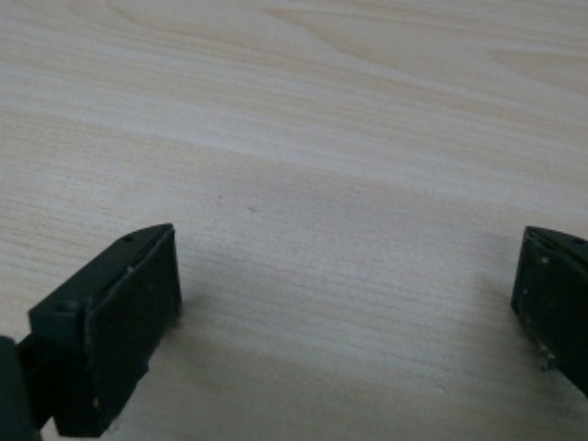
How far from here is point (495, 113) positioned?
0.434 feet

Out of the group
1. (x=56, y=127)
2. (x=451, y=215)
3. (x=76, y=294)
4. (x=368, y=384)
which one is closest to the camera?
(x=76, y=294)

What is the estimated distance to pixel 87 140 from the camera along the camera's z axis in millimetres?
132

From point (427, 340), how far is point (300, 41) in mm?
116

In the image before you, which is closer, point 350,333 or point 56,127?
point 350,333

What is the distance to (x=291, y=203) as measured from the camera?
11.9 cm

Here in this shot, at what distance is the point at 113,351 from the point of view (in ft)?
0.21

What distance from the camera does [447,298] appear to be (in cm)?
10.3

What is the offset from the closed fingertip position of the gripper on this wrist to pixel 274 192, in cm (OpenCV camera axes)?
(-2.0, -1.5, 0.9)

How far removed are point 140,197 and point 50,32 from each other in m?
0.09

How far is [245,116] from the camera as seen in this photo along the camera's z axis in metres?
0.14

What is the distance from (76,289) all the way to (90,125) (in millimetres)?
89

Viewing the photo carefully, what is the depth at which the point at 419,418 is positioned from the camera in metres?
0.09

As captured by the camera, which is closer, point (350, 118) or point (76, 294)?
point (76, 294)

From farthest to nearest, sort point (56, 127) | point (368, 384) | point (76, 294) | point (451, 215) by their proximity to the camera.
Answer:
point (56, 127), point (451, 215), point (368, 384), point (76, 294)

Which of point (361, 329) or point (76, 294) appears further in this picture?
point (361, 329)

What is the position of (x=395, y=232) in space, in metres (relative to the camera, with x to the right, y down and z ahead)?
(0.029, 0.003, 0.113)

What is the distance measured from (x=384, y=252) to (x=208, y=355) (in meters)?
0.05

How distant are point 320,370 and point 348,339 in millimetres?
10

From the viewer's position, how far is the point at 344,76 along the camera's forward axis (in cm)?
14.3

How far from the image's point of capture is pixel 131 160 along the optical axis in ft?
0.42

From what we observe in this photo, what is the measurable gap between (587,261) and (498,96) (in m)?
0.09

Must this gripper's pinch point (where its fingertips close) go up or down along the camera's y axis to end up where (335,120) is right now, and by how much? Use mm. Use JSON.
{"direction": "up", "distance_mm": 40}

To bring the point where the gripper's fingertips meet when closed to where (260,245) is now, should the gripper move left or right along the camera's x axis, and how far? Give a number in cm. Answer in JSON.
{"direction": "left", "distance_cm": 2.3}

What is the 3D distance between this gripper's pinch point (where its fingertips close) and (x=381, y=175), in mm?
26

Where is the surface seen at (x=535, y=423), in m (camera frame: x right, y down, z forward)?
(0.056, 0.047, 0.089)

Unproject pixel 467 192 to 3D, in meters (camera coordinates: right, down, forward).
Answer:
(0.053, -0.009, 0.118)
